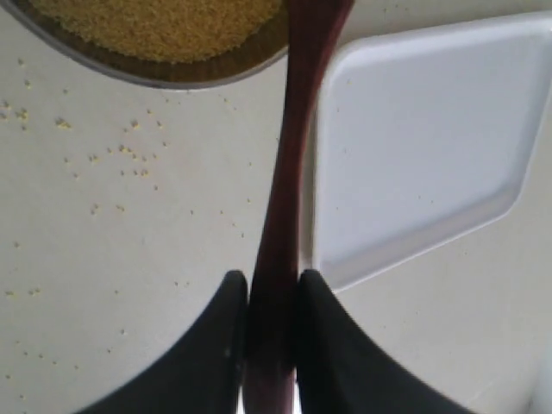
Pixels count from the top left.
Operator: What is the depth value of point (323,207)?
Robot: About 30.4 centimetres.
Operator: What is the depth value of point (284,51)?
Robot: About 16.8 centimetres.
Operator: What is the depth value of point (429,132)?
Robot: About 33.8 centimetres.
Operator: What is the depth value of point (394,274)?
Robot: About 39.8 centimetres.
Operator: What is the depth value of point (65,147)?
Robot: About 20.3 centimetres.
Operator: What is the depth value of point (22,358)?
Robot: About 23.5 centimetres.
